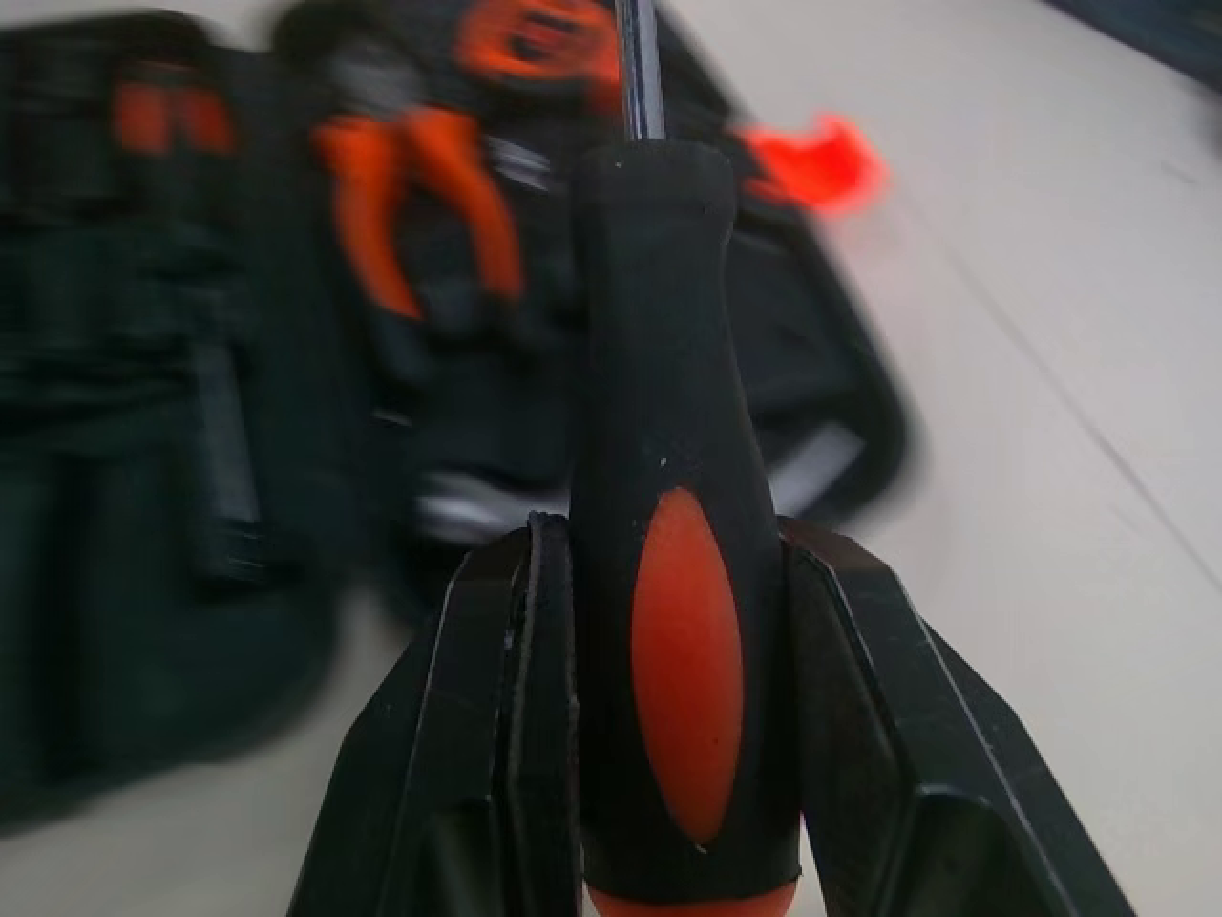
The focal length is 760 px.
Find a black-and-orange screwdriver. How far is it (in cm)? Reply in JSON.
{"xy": [690, 772], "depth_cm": 7.2}
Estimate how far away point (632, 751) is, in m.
0.074
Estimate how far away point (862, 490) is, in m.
0.203
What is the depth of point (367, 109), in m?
0.239
